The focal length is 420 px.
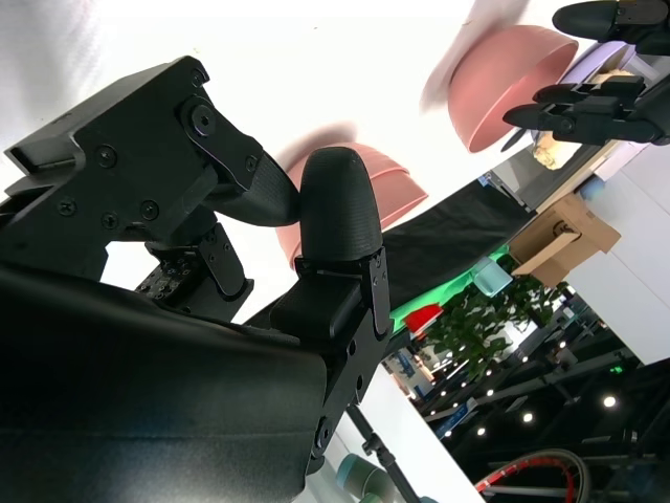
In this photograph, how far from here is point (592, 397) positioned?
3795 mm

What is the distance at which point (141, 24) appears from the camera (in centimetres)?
16.0

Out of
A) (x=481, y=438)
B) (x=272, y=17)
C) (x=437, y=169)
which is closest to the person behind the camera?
(x=272, y=17)

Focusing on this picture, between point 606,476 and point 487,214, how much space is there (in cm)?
291.9

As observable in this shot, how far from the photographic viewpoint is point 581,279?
218.7 centimetres

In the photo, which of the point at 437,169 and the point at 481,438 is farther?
the point at 481,438

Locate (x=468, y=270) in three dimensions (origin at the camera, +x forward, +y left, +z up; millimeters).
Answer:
(1060, -336, -43)

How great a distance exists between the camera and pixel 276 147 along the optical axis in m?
0.29

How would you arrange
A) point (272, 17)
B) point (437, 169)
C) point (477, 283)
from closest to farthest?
point (272, 17) < point (437, 169) < point (477, 283)

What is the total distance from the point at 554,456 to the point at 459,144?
142.39 inches

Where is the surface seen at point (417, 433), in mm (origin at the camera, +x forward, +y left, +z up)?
(1792, -347, -781)

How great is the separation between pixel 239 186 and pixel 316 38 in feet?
0.56

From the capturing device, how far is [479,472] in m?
4.12

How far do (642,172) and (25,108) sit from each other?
219.2 cm

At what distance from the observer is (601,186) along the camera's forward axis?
1922mm

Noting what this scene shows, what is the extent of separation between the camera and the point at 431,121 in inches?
17.41

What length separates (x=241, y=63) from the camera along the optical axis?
0.688ft

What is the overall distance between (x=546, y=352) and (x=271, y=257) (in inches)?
191.75

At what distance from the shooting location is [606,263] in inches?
80.71

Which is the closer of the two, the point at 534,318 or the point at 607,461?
the point at 607,461

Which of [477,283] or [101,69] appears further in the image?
[477,283]

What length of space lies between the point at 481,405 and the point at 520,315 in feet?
5.17

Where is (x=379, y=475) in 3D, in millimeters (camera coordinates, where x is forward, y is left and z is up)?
(1683, -172, -907)
